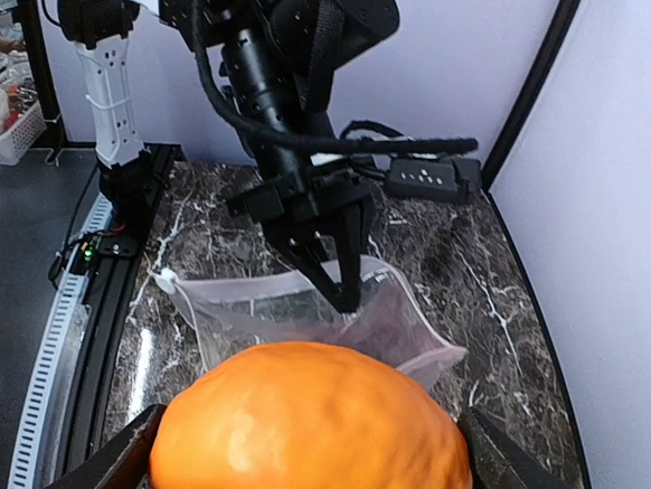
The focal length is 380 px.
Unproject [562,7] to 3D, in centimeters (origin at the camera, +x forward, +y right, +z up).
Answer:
(55.4, 47.1, 46.1)

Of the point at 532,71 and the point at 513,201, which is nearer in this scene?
the point at 532,71

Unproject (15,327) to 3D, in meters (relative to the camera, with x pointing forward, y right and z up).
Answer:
(0.443, -0.473, -0.130)

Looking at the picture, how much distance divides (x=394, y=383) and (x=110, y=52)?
483mm

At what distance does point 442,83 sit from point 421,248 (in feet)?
1.116

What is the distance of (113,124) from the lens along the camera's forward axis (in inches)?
17.62

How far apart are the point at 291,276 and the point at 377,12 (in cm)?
18.3

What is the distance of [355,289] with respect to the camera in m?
0.256

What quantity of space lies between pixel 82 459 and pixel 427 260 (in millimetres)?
666

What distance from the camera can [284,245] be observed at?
0.841 feet

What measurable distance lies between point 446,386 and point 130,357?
0.456 metres

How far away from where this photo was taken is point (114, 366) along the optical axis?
0.453m

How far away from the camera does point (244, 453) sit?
2.50 inches

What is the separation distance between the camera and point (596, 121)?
1.763 feet

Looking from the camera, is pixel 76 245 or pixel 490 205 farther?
pixel 490 205

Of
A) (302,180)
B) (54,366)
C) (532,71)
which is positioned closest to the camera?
(302,180)

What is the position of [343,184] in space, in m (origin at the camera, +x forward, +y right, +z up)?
(0.229, 0.011, 0.036)

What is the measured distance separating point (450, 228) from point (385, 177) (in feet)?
1.898

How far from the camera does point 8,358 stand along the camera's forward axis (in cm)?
41.1

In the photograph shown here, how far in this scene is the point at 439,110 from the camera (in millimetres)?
757

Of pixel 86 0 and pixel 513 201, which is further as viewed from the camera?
pixel 513 201

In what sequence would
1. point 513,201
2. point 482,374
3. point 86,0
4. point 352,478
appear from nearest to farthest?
point 352,478 → point 86,0 → point 482,374 → point 513,201

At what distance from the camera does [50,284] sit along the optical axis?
503mm
